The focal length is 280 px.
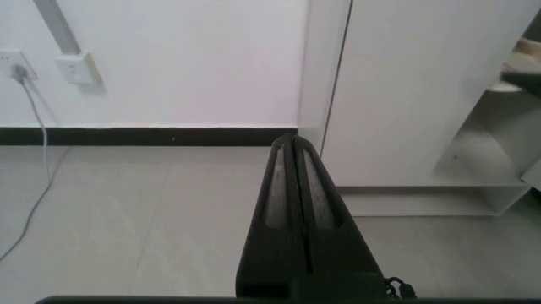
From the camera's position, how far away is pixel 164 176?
707 mm

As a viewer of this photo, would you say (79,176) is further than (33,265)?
Yes

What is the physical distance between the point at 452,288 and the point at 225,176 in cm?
55.6

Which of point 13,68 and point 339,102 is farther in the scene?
point 13,68

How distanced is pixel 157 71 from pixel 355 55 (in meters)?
0.47

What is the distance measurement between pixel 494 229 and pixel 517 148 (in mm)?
205

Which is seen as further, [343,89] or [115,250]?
[115,250]

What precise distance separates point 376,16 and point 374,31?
0.70 inches

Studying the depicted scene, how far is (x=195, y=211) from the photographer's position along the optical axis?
644mm

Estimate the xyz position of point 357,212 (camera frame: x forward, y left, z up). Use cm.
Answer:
(63.7, -20.4, -13.3)

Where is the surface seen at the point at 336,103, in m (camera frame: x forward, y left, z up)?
(0.406, -0.098, 0.077)

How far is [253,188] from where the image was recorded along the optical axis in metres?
0.69

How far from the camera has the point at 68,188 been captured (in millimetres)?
679

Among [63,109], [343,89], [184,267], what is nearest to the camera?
[343,89]

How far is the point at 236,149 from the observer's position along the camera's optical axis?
770 mm

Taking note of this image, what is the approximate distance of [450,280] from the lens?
22.17 inches

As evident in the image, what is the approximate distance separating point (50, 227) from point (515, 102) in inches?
41.87

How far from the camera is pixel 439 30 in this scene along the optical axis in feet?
1.11

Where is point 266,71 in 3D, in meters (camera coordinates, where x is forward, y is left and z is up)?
(0.637, 0.006, 0.195)

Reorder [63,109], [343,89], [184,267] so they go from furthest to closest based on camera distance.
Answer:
[63,109]
[184,267]
[343,89]

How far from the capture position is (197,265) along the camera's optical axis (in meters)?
0.56

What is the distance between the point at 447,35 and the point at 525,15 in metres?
0.09

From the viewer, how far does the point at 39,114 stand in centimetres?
70.2
